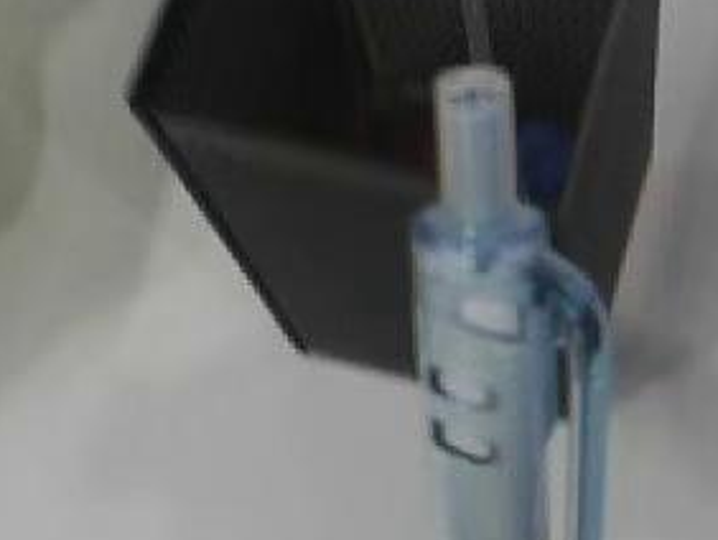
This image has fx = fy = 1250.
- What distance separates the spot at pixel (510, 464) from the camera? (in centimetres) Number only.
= 10.1
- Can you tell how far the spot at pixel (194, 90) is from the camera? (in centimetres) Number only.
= 22.2
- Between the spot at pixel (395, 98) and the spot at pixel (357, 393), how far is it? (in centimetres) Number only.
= 7.2
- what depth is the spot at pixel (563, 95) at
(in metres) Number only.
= 0.288
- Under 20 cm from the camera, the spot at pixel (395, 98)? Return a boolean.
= false
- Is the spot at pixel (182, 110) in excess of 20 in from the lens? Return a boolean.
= false
